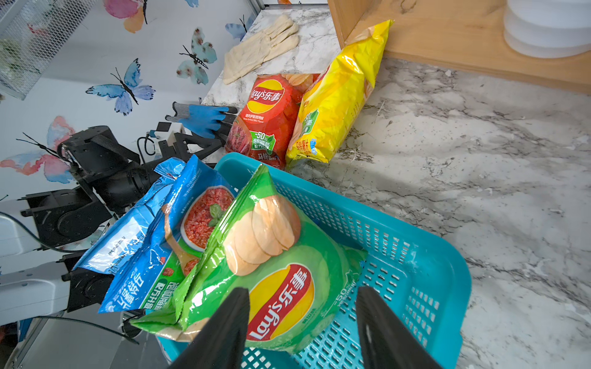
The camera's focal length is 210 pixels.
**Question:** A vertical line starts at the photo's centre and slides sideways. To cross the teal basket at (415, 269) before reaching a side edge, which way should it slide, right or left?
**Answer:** right

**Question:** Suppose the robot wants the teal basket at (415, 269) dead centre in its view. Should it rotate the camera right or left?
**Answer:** right

